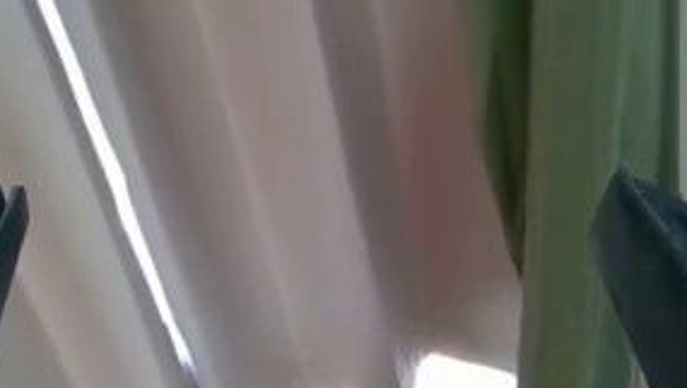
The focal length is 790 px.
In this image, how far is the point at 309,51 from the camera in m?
0.598

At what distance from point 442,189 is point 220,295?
22.6 centimetres

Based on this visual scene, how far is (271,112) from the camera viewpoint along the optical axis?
24.26 inches

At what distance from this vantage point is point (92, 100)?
0.556 metres

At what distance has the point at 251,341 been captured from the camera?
74.4cm

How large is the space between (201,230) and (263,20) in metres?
0.185

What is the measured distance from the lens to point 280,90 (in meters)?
0.609

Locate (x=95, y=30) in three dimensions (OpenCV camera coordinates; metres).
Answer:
(-0.170, -0.113, 0.532)

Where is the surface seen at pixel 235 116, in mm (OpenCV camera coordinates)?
(-85, -60, 610)

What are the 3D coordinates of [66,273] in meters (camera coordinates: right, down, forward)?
(-0.230, 0.065, 0.633)

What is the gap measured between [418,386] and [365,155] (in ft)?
1.068

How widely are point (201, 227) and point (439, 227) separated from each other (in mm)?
242

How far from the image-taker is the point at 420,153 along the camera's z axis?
0.707 m

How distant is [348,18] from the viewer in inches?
23.48

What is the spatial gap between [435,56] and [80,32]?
285 mm

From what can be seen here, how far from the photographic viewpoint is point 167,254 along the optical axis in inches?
25.61

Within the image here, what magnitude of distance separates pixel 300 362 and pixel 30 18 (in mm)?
429

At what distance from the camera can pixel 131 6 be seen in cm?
53.5
